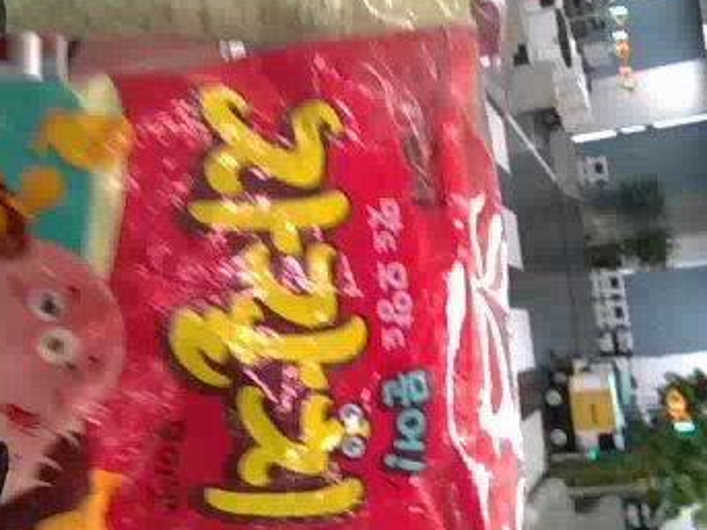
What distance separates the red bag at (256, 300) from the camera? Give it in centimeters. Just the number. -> 22.5
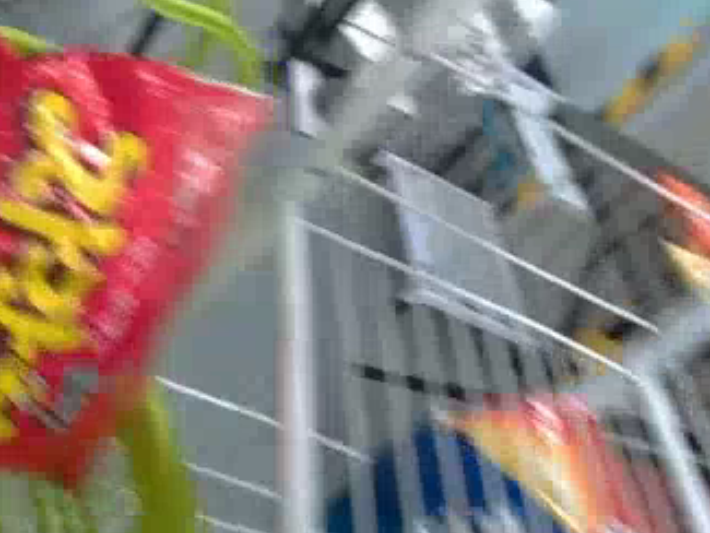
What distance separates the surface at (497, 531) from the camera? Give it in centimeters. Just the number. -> 42.2
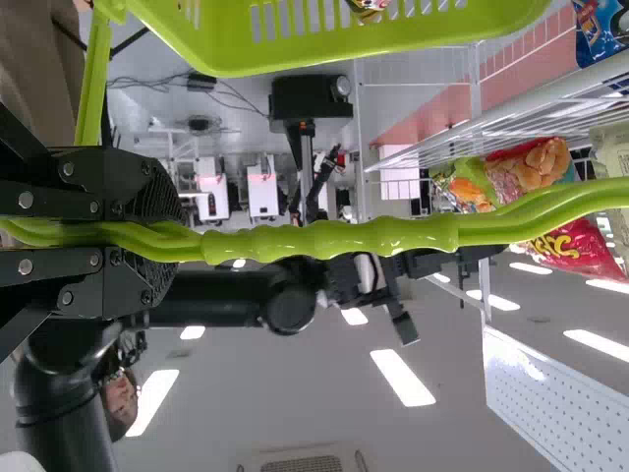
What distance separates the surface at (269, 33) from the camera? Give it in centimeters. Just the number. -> 33.4
